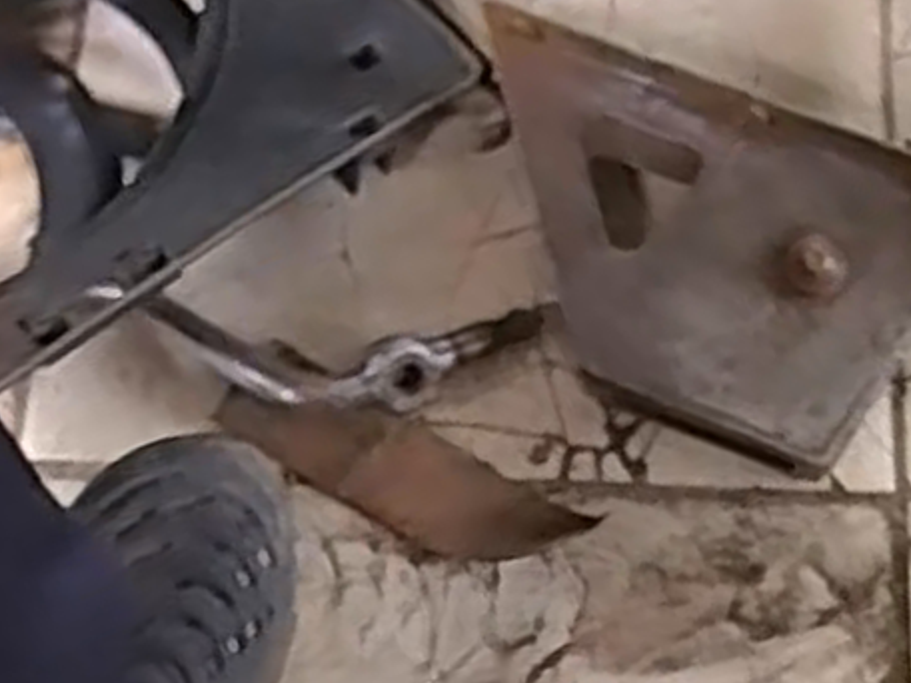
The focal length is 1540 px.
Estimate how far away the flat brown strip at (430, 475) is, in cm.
71.2
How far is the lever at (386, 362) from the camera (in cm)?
71.9
